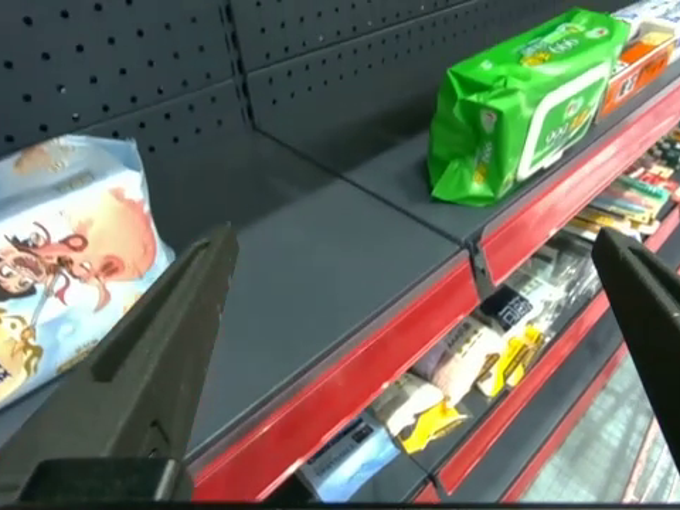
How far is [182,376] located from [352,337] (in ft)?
0.672

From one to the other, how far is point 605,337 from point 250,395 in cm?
121.2

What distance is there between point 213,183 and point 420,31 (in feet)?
1.262

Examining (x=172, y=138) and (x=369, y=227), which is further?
(x=172, y=138)

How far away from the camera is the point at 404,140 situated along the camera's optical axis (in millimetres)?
478

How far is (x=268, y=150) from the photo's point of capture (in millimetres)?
495

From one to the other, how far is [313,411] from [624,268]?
0.714 ft

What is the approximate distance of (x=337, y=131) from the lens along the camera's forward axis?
512 millimetres

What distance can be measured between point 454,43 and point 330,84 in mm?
234

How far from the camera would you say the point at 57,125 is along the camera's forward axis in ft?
1.420

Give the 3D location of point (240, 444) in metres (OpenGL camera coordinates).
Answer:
(-0.054, -0.104, -0.260)

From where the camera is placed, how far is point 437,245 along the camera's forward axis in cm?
34.8

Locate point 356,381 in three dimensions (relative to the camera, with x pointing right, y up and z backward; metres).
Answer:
(0.011, -0.082, -0.299)

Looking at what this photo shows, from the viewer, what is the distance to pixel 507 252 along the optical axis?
14.47 inches

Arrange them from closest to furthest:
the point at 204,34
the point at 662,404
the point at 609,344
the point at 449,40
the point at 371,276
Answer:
the point at 662,404 → the point at 371,276 → the point at 204,34 → the point at 449,40 → the point at 609,344

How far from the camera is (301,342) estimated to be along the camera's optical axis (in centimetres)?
29.8

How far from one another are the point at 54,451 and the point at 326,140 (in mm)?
453

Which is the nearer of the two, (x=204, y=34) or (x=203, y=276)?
(x=203, y=276)

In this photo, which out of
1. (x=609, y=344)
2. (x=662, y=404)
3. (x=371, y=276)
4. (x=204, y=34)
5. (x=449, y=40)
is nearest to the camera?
(x=662, y=404)

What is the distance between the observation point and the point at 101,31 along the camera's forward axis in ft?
1.388

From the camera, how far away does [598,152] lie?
43.4 centimetres

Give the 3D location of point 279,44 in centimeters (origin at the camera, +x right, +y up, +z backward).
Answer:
(-6.5, 23.1, -52.3)

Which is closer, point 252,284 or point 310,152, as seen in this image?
point 252,284
